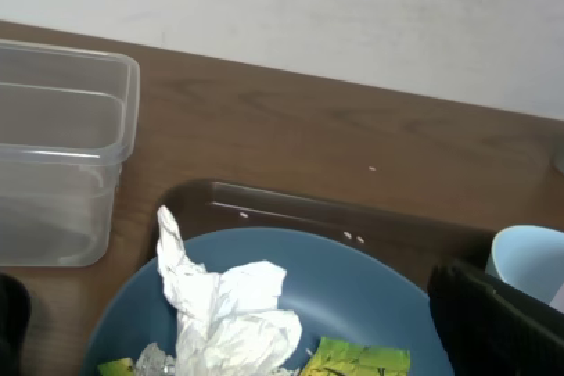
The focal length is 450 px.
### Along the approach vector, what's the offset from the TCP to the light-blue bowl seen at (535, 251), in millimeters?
184 mm

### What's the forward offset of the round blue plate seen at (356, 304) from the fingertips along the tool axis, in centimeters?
12 cm

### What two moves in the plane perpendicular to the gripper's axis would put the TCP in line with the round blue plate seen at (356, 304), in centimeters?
8 cm right, 14 cm down

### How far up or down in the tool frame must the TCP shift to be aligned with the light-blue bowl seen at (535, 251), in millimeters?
154 mm down

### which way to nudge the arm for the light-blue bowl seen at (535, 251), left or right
Right

